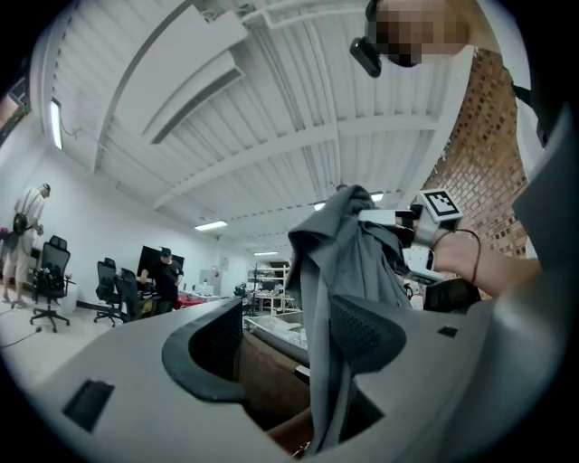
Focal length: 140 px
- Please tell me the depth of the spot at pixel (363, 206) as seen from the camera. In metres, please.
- 0.209m.
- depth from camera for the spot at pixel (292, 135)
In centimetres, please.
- 149.9cm.
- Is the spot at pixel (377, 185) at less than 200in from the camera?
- Yes.
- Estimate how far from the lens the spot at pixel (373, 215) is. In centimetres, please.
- 19.7cm.
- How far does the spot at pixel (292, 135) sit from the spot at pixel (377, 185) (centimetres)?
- 194.1cm.
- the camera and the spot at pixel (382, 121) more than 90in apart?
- No.
